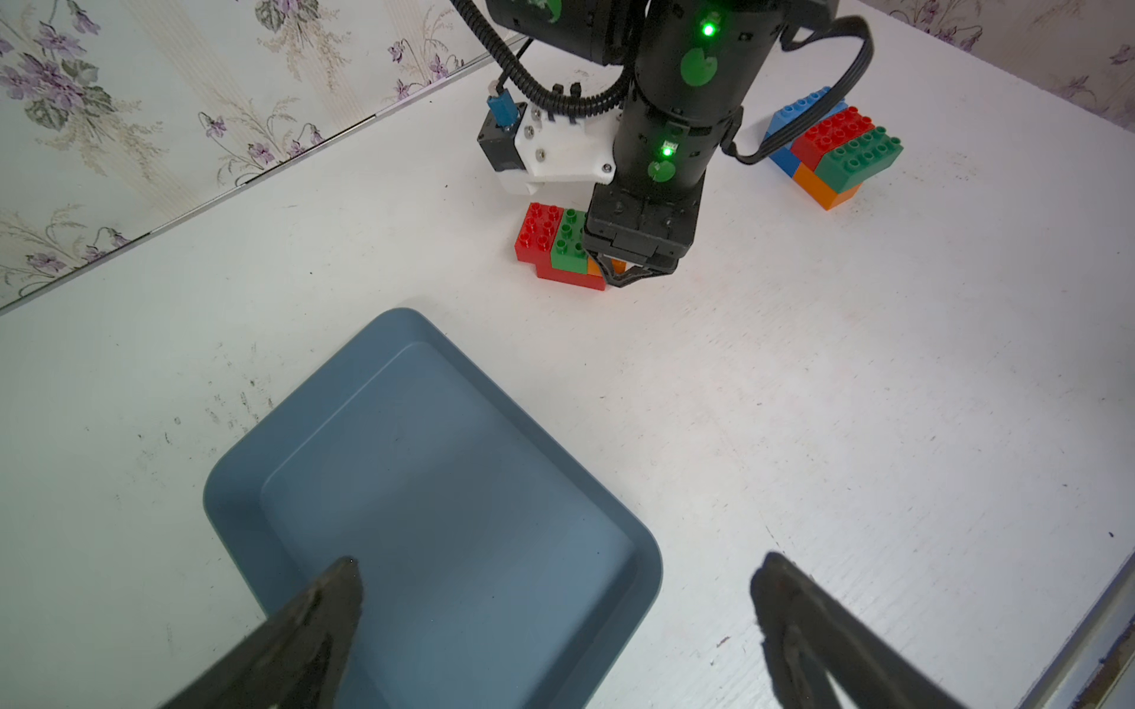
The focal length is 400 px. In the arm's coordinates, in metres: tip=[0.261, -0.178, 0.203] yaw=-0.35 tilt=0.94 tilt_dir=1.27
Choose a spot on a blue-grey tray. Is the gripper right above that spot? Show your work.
Blue-grey tray: pixel (428, 491)
Spot straight below the gripper: (581, 566)
Error right in the picture ≈ -0.112 m
Error up in the picture ≈ 0.047 m
Picture right, in the arm's axes = (cos(yaw), sin(yaw)) = (cos(-0.35), sin(-0.35)) = (0.939, -0.343)
Picture up, in the arm's axes = (-sin(yaw), cos(yaw)) = (0.343, 0.939)
Move = error right × picture right + error up × picture up = -0.112 × (0.939, -0.343) + 0.047 × (0.343, 0.939) = (-0.089, 0.083) m
New position = tip + move = (0.261, -0.178) + (-0.089, 0.083) = (0.172, -0.095) m
Length of the move = √((-0.089)² + 0.083²) = 0.122 m
Lined up (within 0.02 m)? 0.122 ≥ 0.02, so no
